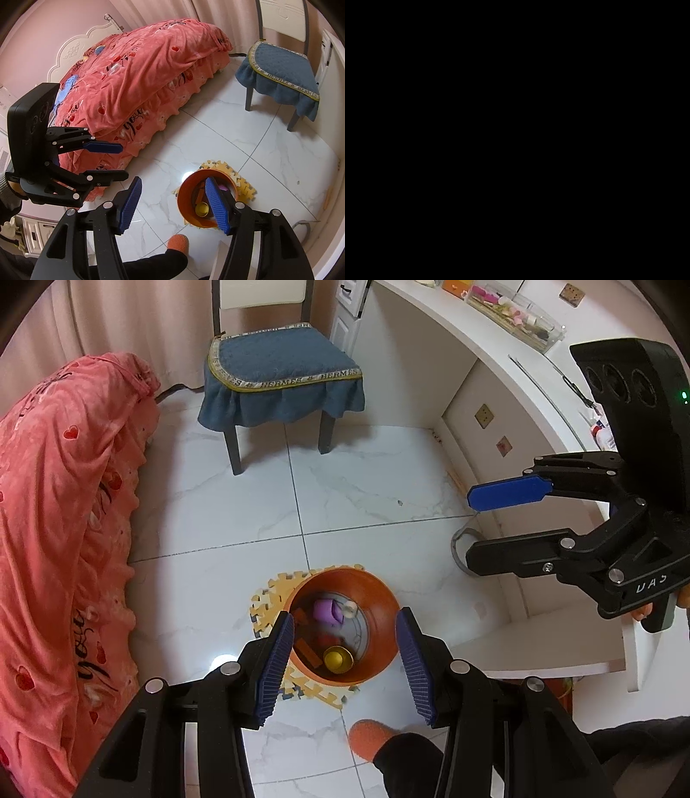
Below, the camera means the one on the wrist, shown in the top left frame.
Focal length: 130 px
Question: Work out whether the bin at x=184, y=200 or the spot at x=160, y=171 is the more distant one.
1: the bin at x=184, y=200 2: the spot at x=160, y=171
Answer: 2

Question: Work out whether the pink heart-print cover at x=133, y=86 or the spot at x=65, y=197 is the more distant one.
1: the spot at x=65, y=197 2: the pink heart-print cover at x=133, y=86
Answer: 2

Question: Work out whether the spot at x=59, y=135 or the spot at x=214, y=146 is the more distant one.
1: the spot at x=214, y=146 2: the spot at x=59, y=135
Answer: 1

Question: Work out whether the spot at x=223, y=88 or the spot at x=170, y=189 is the more distant one.
1: the spot at x=223, y=88 2: the spot at x=170, y=189
Answer: 1

Question: What is the depth value of the spot at x=148, y=144?
1: 40.7 inches 2: 63.3 inches
Answer: 1

Question: The bin at x=184, y=200 to the pink heart-print cover at x=133, y=86, how far?
1: 23.7 inches 2: 34.5 inches
Answer: 1

Question: Estimate, in the real 3D scene, the distance from the spot at x=170, y=189 to the spot at x=223, y=88.
1: 35.0 inches 2: 20.9 inches
Answer: 1

